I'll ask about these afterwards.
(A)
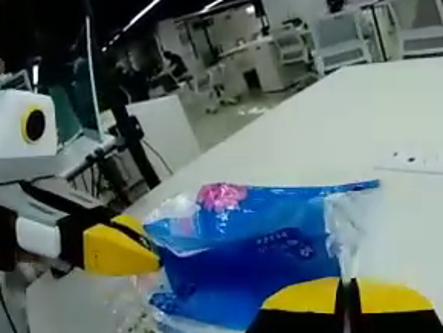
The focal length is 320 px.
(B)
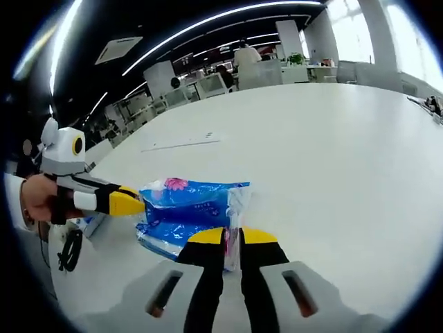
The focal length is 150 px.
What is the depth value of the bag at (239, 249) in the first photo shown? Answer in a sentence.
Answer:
Judging by eye, the bag at (239, 249) in the first photo shown is 6.2 inches from the camera.
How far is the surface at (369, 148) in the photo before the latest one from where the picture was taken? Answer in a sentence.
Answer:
The range from the camera to the surface at (369, 148) in the photo before the latest one is 19.2 inches.
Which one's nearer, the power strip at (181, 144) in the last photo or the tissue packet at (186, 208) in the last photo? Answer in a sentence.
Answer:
Of the power strip at (181, 144) in the last photo and the tissue packet at (186, 208) in the last photo, the lower depth value goes to the tissue packet.
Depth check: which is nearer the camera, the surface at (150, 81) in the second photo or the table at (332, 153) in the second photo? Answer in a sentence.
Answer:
Of the surface at (150, 81) in the second photo and the table at (332, 153) in the second photo, nearest the camera position is the table at (332, 153) in the second photo.
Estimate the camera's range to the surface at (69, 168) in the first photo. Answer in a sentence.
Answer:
The depth of the surface at (69, 168) in the first photo is 23.9 inches.
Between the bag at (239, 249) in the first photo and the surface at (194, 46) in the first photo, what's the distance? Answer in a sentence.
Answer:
The distance separating the bag at (239, 249) in the first photo and the surface at (194, 46) in the first photo is roughly 227.5 inches.
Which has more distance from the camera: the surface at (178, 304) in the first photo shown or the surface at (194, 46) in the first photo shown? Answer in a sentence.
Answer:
Comparing the surface at (178, 304) in the first photo shown and the surface at (194, 46) in the first photo shown, the more distant object is the surface at (194, 46) in the first photo shown.
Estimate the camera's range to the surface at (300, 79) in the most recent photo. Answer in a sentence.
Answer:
The surface at (300, 79) in the most recent photo has a depth from the camera of 162.3 inches.
